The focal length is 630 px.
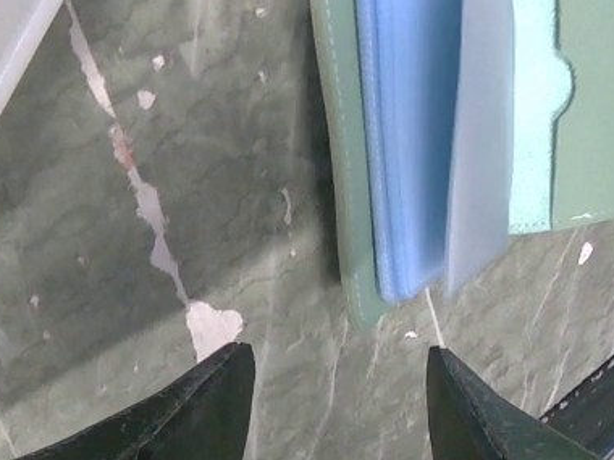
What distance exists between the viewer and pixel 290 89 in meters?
0.170

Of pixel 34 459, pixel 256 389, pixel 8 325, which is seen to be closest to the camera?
pixel 34 459

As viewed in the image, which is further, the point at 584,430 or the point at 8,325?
the point at 584,430

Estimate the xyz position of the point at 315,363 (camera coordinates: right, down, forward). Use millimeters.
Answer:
(3, 43, 200)

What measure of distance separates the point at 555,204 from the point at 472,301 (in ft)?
0.153

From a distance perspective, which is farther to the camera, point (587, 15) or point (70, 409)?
point (587, 15)

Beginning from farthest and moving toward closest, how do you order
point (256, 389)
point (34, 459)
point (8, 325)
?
point (256, 389)
point (8, 325)
point (34, 459)

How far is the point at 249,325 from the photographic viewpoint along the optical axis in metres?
0.182

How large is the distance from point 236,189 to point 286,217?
0.018 m

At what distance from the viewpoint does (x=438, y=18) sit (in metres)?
0.170

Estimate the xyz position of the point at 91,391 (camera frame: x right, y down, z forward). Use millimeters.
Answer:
(-54, 41, 161)

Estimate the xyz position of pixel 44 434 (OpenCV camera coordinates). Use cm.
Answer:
(-6.4, 5.0, 15.7)

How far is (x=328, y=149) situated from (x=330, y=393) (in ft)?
0.264

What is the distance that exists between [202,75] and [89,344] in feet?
0.232

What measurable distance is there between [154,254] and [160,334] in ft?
0.073

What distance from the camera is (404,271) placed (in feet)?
0.595

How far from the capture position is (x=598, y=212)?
22.7cm

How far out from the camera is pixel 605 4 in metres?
0.203

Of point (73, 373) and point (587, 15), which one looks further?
point (587, 15)

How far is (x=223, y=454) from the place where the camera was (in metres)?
0.120

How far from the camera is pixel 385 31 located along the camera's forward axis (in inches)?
6.27

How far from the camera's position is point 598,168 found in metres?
0.221
